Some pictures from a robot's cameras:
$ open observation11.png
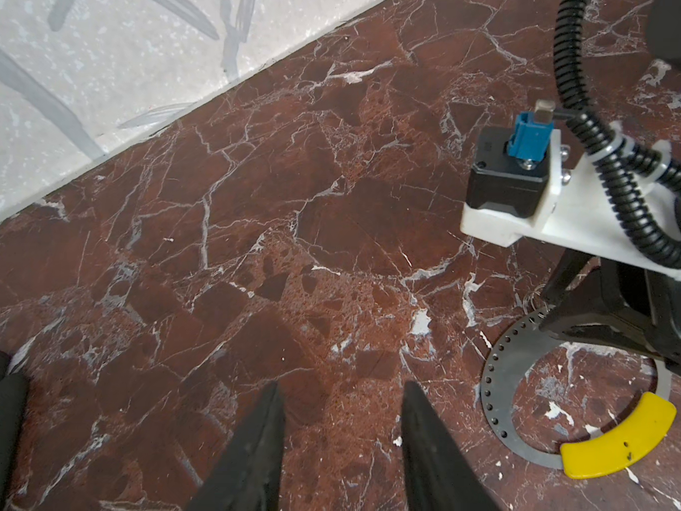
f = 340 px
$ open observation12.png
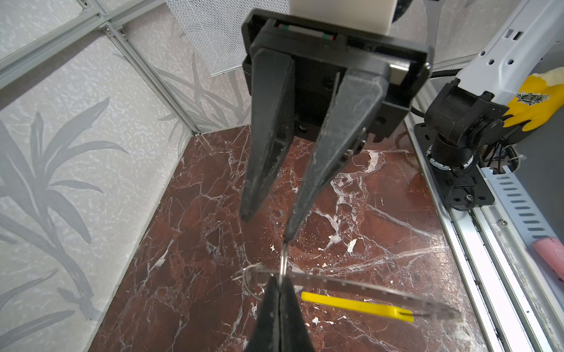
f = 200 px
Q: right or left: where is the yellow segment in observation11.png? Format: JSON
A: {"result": "right"}
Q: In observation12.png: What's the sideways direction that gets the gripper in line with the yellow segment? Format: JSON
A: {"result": "right"}
